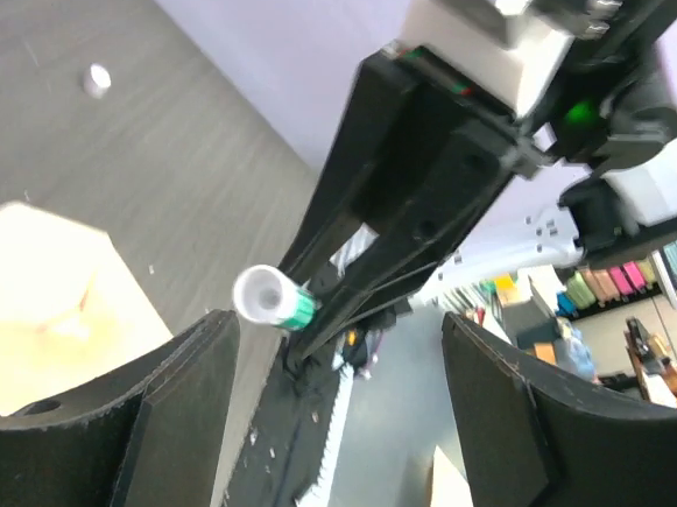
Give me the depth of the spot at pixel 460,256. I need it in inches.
Approximately 19.8 in.

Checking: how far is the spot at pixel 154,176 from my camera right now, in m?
Approximately 0.510 m.

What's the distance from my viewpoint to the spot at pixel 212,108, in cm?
Approximately 63.6 cm.

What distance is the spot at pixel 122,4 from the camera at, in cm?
Approximately 58.7 cm.

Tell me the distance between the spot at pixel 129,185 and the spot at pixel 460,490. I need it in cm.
Approximately 58.8 cm.

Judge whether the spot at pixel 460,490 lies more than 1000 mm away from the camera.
No.

